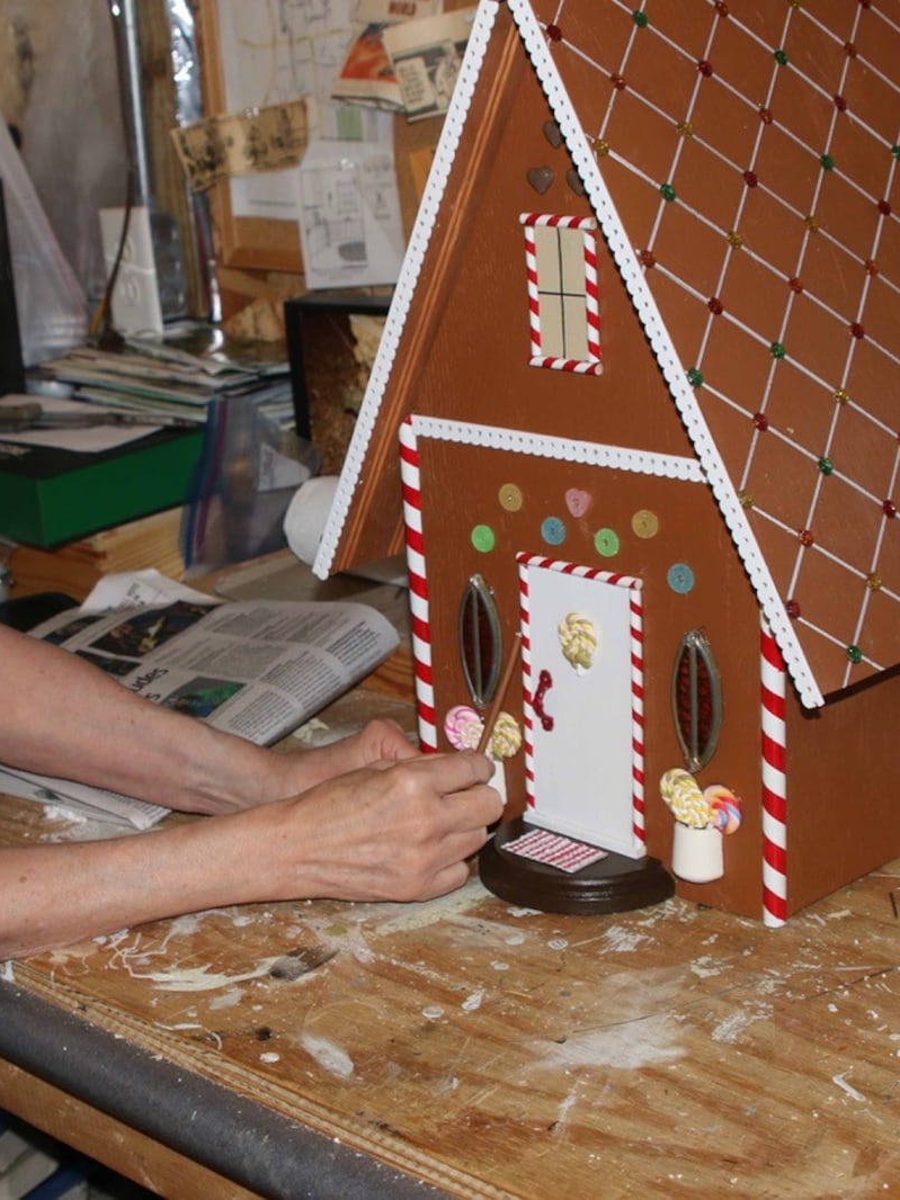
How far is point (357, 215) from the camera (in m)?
2.088
